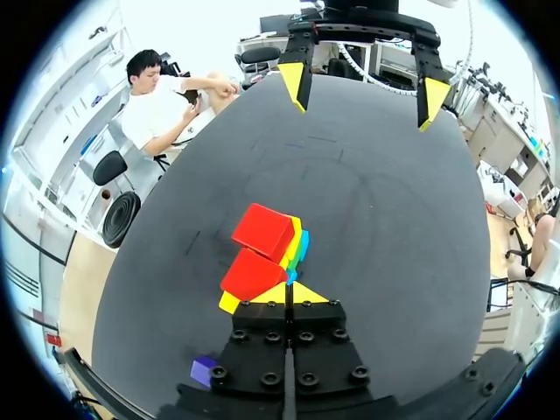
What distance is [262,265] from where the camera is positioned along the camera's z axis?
0.110 metres

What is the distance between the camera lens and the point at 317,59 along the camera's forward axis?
2029 millimetres

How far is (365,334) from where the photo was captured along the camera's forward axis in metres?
0.169

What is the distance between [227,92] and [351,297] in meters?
1.067

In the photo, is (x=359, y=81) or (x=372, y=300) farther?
(x=359, y=81)

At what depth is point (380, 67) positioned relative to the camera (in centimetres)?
158.1

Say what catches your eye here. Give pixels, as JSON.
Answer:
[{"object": "purple cube", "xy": [203, 368]}]

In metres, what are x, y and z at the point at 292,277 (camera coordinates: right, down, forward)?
(0.005, 0.070, 0.193)

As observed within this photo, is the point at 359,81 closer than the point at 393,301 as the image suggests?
No

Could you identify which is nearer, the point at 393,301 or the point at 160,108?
the point at 393,301

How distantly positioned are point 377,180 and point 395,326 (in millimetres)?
217

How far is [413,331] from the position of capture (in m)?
0.158

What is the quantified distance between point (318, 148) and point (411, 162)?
182 mm

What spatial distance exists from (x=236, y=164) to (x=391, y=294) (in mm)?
320

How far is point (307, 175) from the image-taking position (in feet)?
0.941

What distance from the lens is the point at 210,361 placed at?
15.6cm

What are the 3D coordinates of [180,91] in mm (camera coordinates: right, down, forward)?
(-693, -789, 839)

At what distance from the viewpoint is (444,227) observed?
21.5 centimetres
